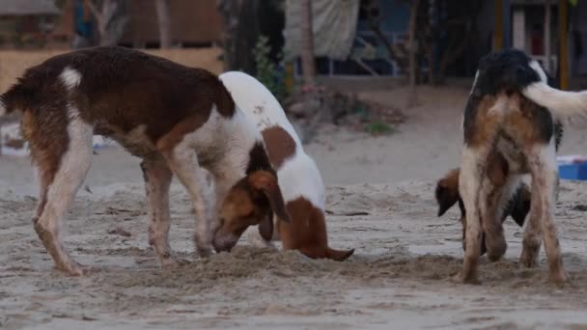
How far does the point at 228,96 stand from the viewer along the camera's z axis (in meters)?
7.34

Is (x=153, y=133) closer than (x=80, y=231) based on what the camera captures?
Yes

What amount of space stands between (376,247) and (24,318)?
3.26 meters

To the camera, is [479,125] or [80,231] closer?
[479,125]

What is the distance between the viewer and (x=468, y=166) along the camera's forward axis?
6559 millimetres

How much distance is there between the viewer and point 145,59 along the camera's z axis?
7156 mm

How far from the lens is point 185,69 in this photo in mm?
7223

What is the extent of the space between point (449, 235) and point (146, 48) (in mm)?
14302

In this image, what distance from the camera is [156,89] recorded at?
23.1ft

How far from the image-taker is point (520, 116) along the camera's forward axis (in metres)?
6.42

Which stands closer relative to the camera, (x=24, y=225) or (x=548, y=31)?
(x=24, y=225)

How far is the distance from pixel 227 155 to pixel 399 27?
15343mm

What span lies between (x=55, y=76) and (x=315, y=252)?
184cm

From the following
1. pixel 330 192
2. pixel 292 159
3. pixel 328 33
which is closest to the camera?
pixel 292 159

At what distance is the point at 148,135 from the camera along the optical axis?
279 inches

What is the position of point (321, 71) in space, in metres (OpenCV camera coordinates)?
(0.51, -1.74, 22.59)

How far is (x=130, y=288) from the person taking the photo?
631 centimetres

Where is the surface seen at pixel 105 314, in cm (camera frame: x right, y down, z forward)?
(-88, 70, 567)

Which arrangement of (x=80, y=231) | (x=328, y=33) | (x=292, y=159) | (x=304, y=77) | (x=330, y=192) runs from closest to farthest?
(x=292, y=159)
(x=80, y=231)
(x=330, y=192)
(x=304, y=77)
(x=328, y=33)

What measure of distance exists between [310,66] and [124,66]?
11356mm

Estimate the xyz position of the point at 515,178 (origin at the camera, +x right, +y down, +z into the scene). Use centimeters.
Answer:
(130, 8, 710)

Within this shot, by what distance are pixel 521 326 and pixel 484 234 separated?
2235 millimetres

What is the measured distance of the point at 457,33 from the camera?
69.4 ft
